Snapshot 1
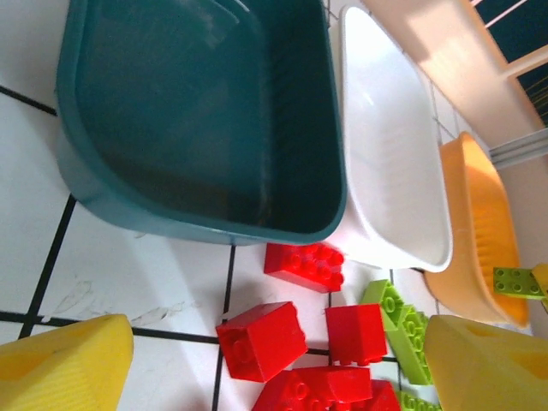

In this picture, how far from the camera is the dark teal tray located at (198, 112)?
About 23.5 cm from the camera.
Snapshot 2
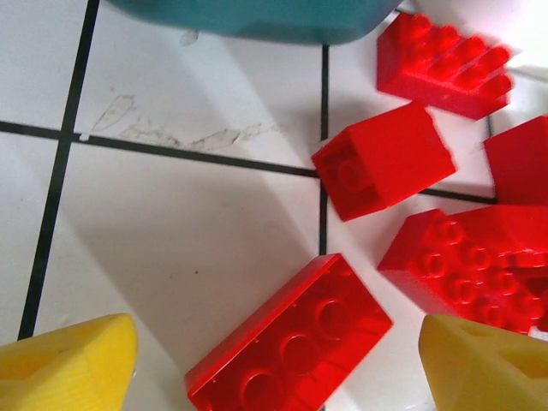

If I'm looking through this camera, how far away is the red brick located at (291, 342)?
11.1 cm or so.
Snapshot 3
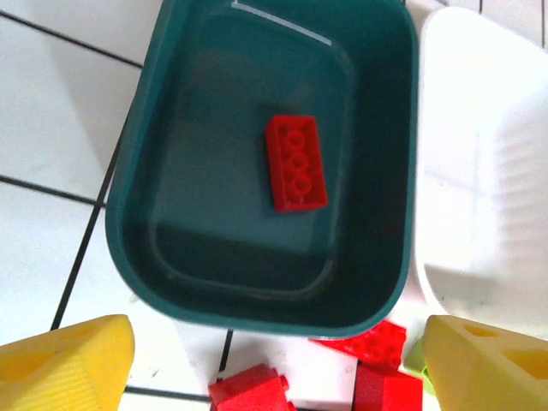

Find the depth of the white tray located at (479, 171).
31.9 cm from the camera.
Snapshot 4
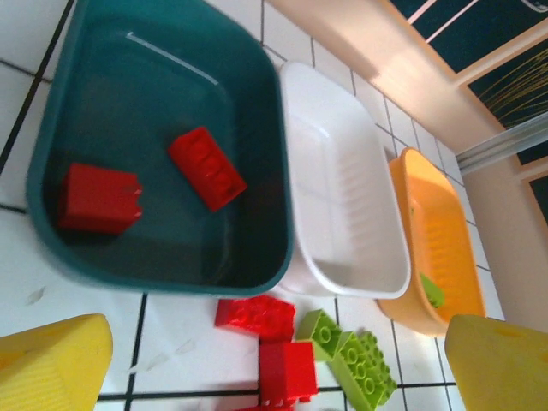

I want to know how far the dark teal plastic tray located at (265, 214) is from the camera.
It's 27.1 cm away.
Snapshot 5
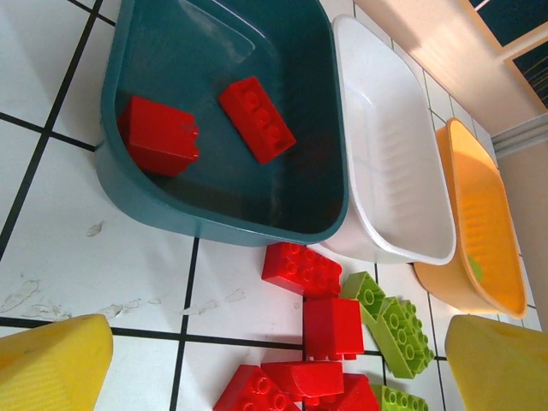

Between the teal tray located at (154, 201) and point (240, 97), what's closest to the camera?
The teal tray located at (154, 201) is nearer the lens.
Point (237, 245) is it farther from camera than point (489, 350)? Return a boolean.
True
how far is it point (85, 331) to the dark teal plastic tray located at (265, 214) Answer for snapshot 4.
Estimated: 19.4 cm.
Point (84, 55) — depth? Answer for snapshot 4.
25.9 cm from the camera.
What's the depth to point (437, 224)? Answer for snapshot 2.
Point (437, 224) sits about 13.4 cm away.
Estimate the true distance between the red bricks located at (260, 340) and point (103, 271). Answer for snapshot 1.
They're about 9.0 cm apart.
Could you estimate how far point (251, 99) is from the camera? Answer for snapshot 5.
I'd say 26.7 cm.
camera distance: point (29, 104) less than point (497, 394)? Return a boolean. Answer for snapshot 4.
False
